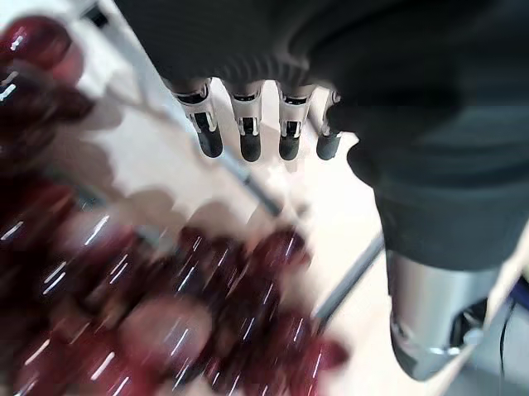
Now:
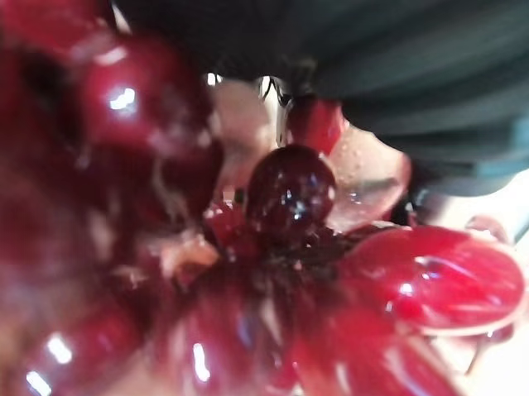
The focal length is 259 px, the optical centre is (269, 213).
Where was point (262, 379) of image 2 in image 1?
out of view
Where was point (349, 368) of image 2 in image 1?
out of view
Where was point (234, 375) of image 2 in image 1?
out of view
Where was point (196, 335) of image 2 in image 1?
out of view
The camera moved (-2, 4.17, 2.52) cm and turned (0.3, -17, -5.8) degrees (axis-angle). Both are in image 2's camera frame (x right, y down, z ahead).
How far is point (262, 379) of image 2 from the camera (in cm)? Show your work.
Match in image 1: out of view, so can't triangulate
Depth by eye: about 8.2 cm
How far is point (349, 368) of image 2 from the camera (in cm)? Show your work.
Match in image 1: out of view, so can't triangulate
Depth by eye: about 6.2 cm
